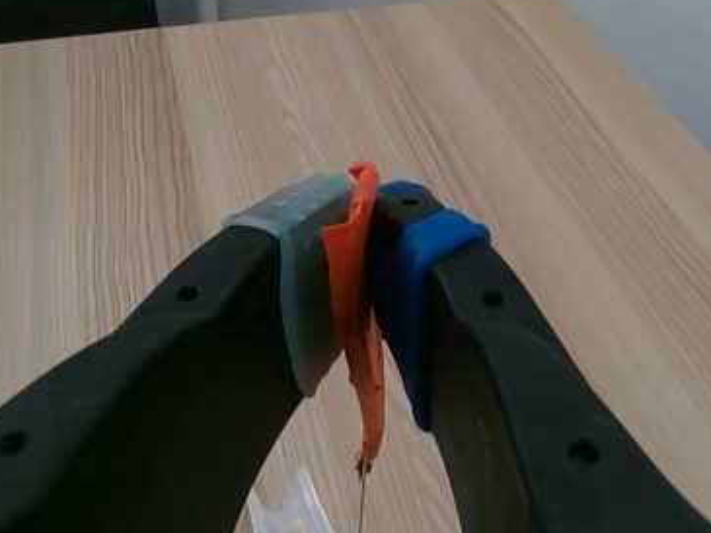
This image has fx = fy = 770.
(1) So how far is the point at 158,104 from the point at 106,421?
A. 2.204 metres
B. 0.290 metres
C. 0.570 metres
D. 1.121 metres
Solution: C. 0.570 metres
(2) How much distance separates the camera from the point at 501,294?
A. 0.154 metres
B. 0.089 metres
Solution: B. 0.089 metres
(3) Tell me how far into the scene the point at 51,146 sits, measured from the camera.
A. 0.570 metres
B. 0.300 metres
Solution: A. 0.570 metres
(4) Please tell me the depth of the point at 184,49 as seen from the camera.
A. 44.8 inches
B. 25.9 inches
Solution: B. 25.9 inches
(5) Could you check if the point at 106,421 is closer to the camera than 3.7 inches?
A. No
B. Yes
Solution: B. Yes
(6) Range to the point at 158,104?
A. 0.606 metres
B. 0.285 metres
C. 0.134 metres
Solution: A. 0.606 metres
